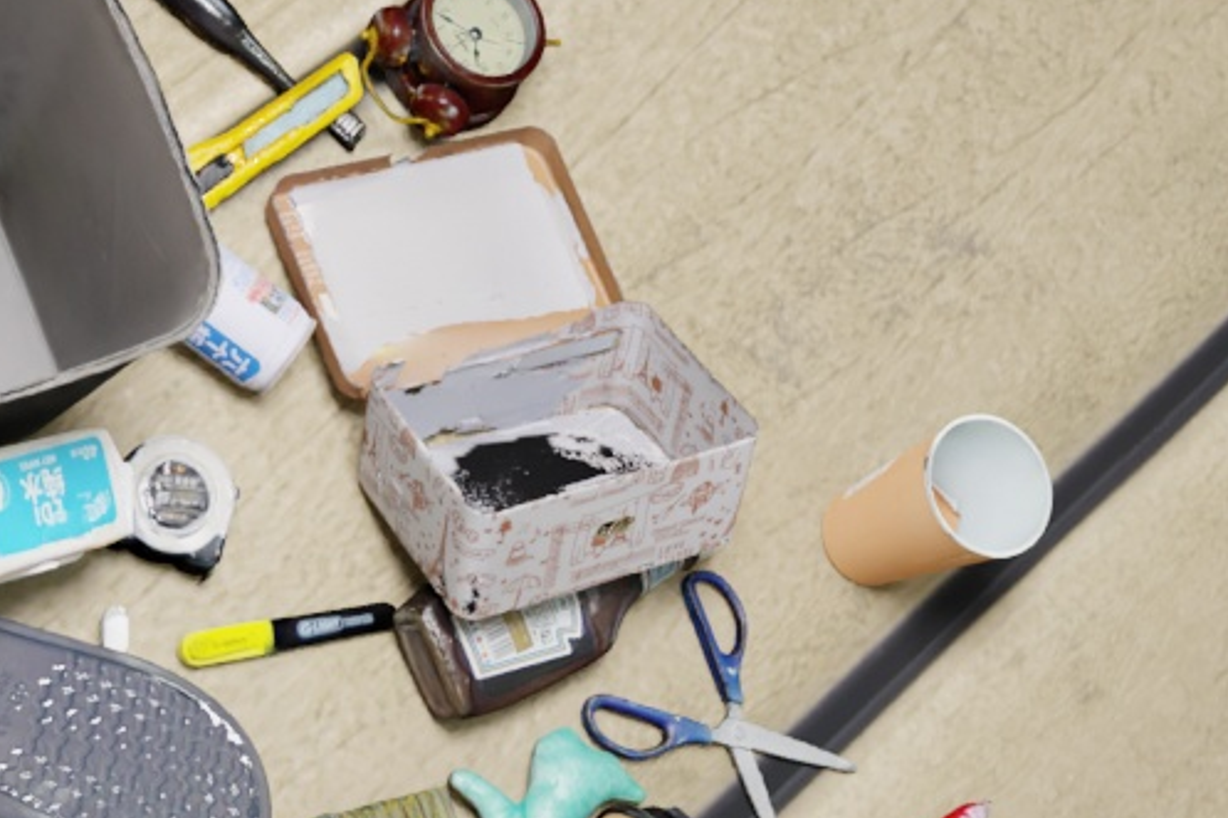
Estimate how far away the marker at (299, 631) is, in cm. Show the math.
Opposite edges: (177, 653), (395, 617)
Physical span across the view: about 11.5 cm
Span in pixels = sqrt((395 - 177)^2 + (653 - 617)^2) = 221 px
Focal length: about 2270 px
Depth = focal length * physical span / span in pixels = 2270 * 11.5 / 221 = 118.1 cm
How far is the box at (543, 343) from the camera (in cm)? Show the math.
Opposite edges: (444, 144), (602, 586)
Physical span across the view: about 25.1 cm
Span in pixels = sqrt((602 - 444)^2 + (586 - 144)^2) = 469 px
Depth = focal length * physical span / span in pixels = 2270 * 25.1 / 469 = 121.5 cm
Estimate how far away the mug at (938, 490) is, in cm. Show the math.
Opposite edges: (821, 526), (1052, 476)
Physical span across the view: about 13.1 cm
Span in pixels = sqrt((1052 - 821)^2 + (526 - 476)^2) = 236 px
Depth = focal length * physical span / span in pixels = 2270 * 13.1 / 236 = 126.0 cm
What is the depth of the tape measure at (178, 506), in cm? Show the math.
Opposite edges: (185, 437), (185, 573)
Physical span across the view: about 7.0 cm
Span in pixels = 573 - 437 = 136 px
Depth = focal length * physical span / span in pixels = 2270 * 7.0 / 136 = 116.8 cm
